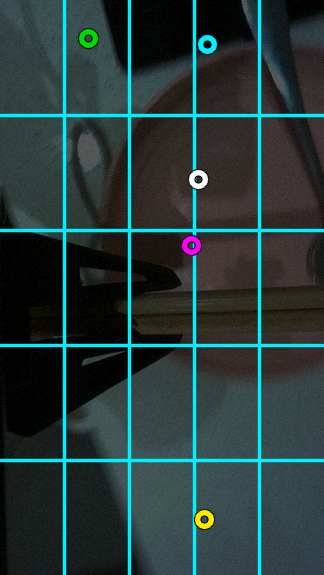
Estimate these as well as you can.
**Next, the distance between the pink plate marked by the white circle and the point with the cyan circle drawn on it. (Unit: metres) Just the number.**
0.088

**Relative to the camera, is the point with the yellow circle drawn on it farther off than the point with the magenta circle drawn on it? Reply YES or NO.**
YES

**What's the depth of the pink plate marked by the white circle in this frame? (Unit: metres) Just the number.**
0.199

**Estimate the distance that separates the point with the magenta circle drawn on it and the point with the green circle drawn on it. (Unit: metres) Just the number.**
0.153

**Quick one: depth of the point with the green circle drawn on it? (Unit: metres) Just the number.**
0.193

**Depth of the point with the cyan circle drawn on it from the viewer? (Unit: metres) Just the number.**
0.191

